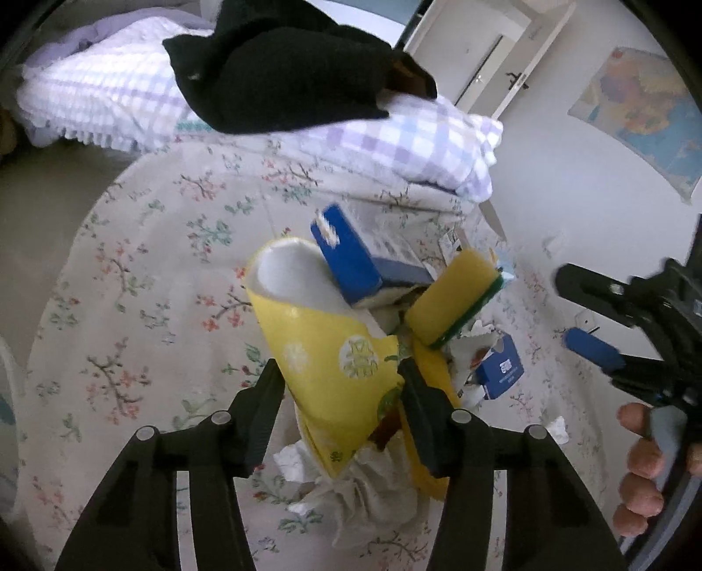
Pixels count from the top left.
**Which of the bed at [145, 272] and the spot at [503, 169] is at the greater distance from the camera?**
That would be the spot at [503, 169].

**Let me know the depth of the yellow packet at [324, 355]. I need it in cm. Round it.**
Depth: 10 centimetres.

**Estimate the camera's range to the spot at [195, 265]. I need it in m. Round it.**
About 0.18 metres from the camera.

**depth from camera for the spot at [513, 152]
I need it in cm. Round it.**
Around 138 centimetres.

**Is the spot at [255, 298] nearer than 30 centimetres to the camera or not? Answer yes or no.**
Yes

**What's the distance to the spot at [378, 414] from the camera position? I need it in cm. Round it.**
About 10 centimetres.

